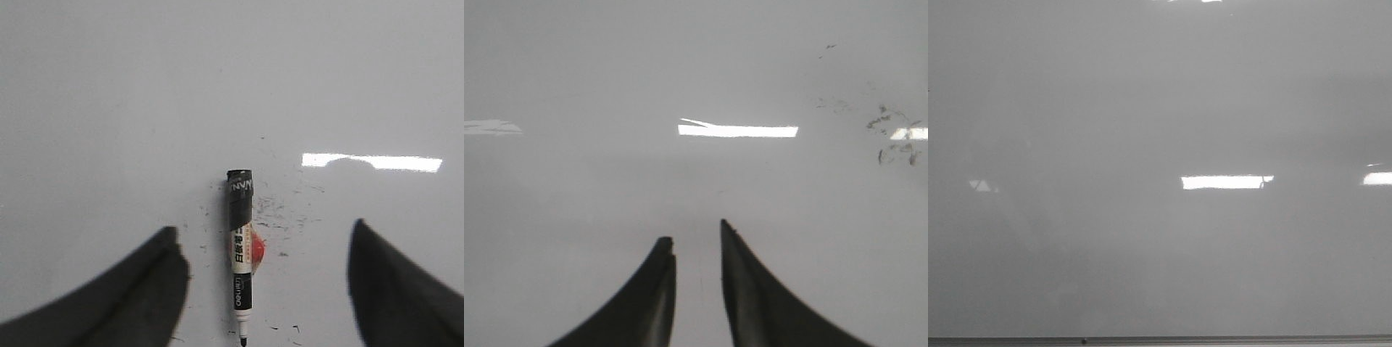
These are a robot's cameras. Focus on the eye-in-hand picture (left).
The black-and-white marker located at <240, 248> — how wide is it in reality?
Answer: about 16 millimetres
Please estimate the real-world length of the black-and-white marker located at <240, 248>, taking its longest visible dimension.
Answer: about 139 millimetres
Can you estimate how far the black-and-white marker located at <240, 248> is from the board located at <101, 79>?
Answer: about 184 millimetres
